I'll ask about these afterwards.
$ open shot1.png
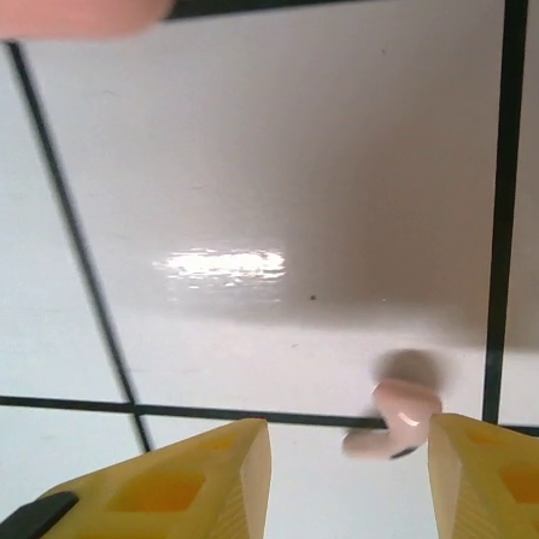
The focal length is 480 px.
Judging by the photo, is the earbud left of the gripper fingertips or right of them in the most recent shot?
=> right
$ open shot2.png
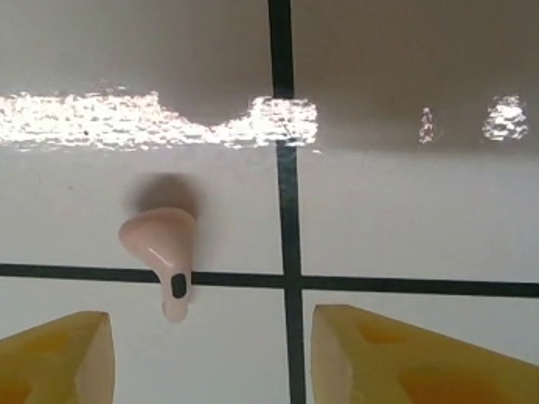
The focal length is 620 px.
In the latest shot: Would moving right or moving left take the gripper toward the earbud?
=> left
